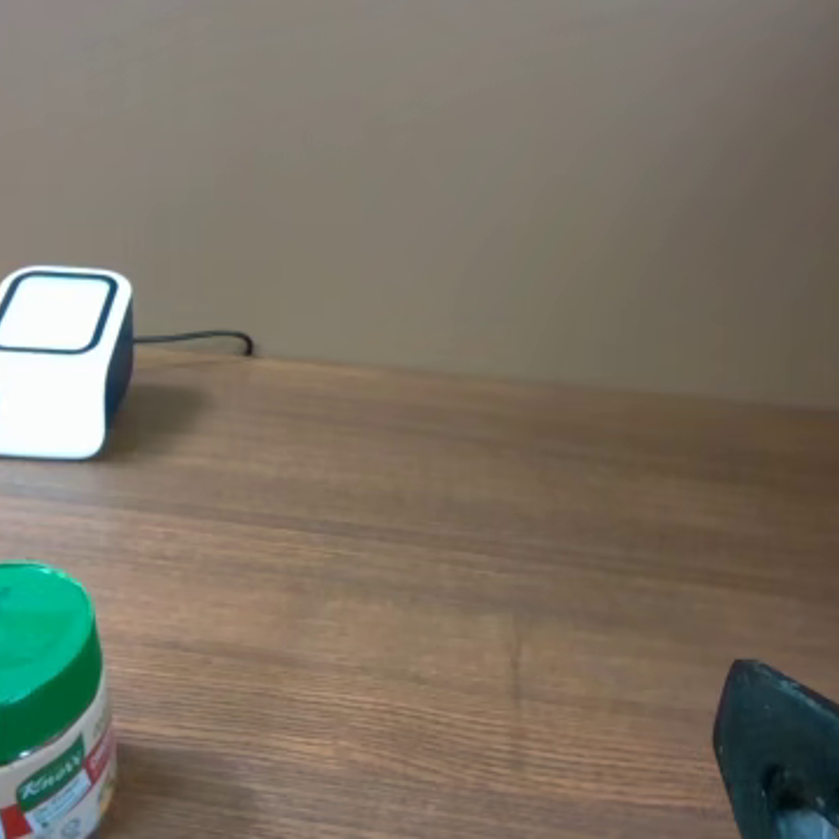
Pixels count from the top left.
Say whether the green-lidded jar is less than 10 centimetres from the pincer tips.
No.
